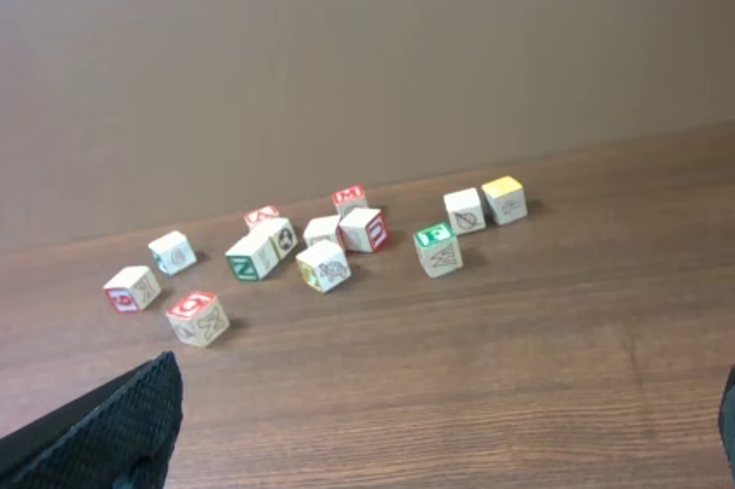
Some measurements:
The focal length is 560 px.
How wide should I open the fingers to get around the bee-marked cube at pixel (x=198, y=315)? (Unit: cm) 3.7 cm wide.
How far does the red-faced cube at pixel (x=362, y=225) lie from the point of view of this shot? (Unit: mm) Maybe 505 mm.
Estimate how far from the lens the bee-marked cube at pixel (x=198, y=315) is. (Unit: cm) That's 43.2 cm.
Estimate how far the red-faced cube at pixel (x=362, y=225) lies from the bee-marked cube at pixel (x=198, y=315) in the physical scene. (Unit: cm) About 15.1 cm.
